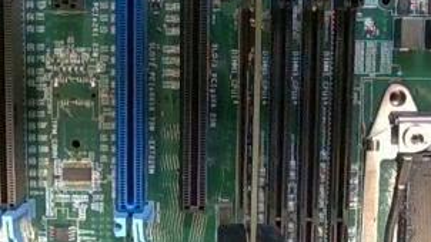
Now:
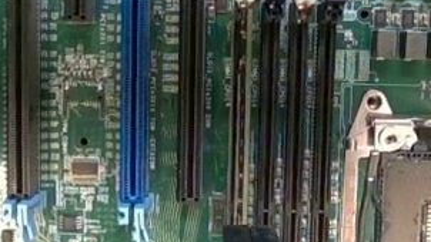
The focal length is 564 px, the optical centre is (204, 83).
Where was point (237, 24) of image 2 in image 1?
[245, 13]
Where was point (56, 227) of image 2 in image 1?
[46, 238]
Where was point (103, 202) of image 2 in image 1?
[98, 211]
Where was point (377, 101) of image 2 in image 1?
[400, 97]
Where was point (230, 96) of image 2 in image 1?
[238, 92]
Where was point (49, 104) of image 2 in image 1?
[36, 103]
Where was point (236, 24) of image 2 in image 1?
[243, 13]
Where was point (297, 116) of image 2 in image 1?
[312, 114]
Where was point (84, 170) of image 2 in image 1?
[77, 175]
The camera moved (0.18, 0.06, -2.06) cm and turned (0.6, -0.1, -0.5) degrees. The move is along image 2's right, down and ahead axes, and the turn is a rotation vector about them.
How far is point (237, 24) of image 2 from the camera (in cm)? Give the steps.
In image 1: (245, 13)
Lens distortion: small
Corrected for the turn = (245, 13) rotated by (-0.6, 0.1, 0.5) degrees = (247, 19)
Disparity in x = 247 - 237 = 10 px
Pixels from centre = 247 - 204 = 43 px
Depth = (focal length * move right - pixels from centre * move ahead) / disparity = (564 * 0.18 - 43 * (-2.06)) / 10 = (101.52 - (-88.58)) / 10 = 190.1 / 10 = 19.0 cm
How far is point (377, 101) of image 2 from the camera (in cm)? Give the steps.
In image 1: (400, 97)
Lens distortion: small
Corrected for the turn = (400, 97) rotated by (-0.6, 0.1, 0.5) degrees = (401, 105)
Disparity in x = 401 - 377 = 24 px
Pixels from centre = 401 - 204 = 197 px
Depth = (focal length * move right - pixels from centre * move ahead) / disparity = (564 * 0.18 - 197 * (-2.06)) / 24 = (101.52 - (-405.82)) / 24 = 507.34 / 24 = 21.1 cm
